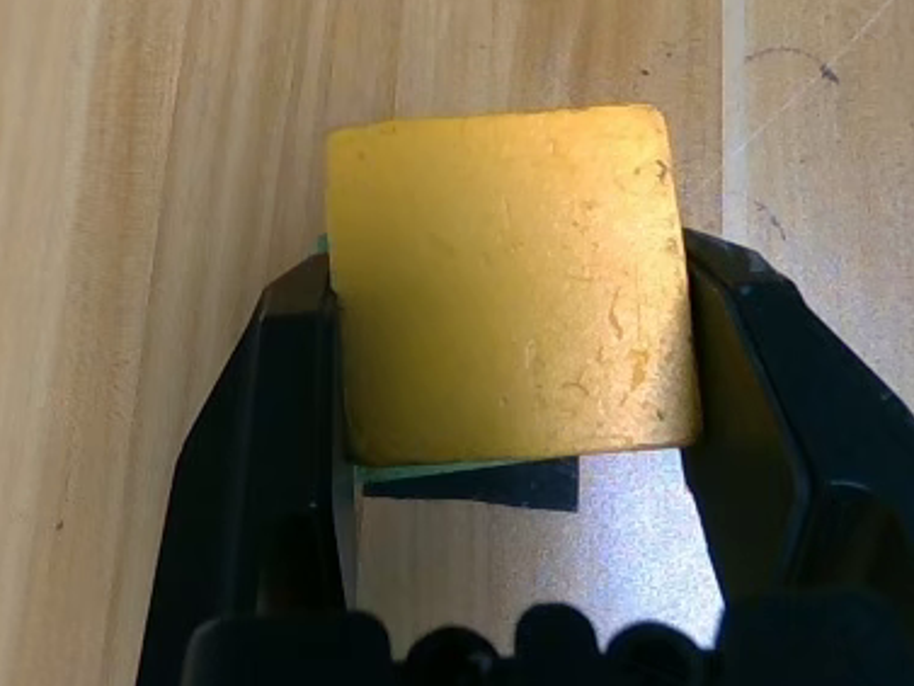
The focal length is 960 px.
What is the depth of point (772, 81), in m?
0.232
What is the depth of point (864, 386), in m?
0.088
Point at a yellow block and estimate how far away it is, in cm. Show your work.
Location: (507, 246)
Edges: (341, 301), (684, 270)
Size in pixels = √((684 − 341)² + (301 − 270)²) = 344 px
Real size ≈ 3.9 cm
Distance from the camera = focal length × real size ÷ size in pixels = 960 × 3.9 ÷ 344 = 10.9 cm
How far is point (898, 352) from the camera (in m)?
0.214
